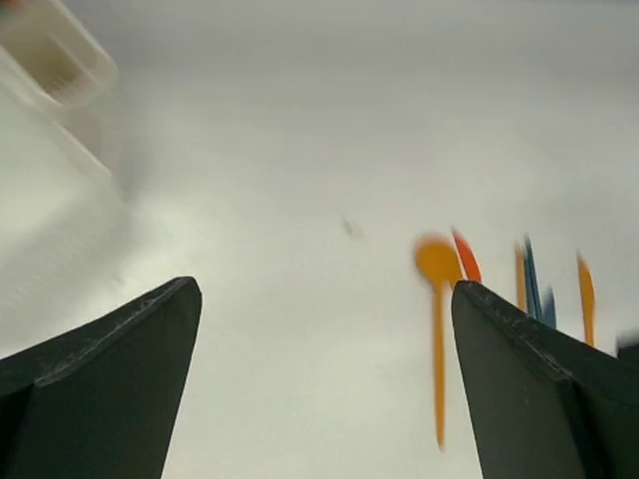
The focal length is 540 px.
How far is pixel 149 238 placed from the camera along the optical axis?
0.442 m

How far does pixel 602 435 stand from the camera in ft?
0.207

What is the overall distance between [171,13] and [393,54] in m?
0.220

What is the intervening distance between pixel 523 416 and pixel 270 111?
439 mm

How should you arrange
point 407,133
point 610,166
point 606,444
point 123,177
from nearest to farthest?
1. point 606,444
2. point 123,177
3. point 407,133
4. point 610,166

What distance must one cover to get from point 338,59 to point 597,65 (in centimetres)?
31.0

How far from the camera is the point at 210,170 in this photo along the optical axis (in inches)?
18.47

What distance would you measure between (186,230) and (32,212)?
118mm

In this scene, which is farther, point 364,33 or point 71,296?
point 364,33

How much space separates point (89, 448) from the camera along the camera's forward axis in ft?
0.296

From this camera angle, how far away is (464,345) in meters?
0.136

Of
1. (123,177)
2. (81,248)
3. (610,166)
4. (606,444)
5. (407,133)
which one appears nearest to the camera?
(606,444)

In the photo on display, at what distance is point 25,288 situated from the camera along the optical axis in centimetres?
34.1

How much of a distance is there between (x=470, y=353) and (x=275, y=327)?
0.323m

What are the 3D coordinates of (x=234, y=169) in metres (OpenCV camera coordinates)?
(-0.074, -0.062, 0.474)

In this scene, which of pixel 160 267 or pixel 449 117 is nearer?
pixel 160 267

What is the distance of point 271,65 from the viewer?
1.676ft

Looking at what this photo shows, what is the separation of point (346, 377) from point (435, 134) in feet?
0.821

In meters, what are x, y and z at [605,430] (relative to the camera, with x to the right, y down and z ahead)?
(0.034, 0.023, 0.063)

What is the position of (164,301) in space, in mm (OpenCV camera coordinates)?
(-36, 14, 126)

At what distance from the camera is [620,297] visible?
514mm

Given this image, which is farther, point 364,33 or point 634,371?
point 364,33

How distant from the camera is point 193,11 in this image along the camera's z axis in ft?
1.674
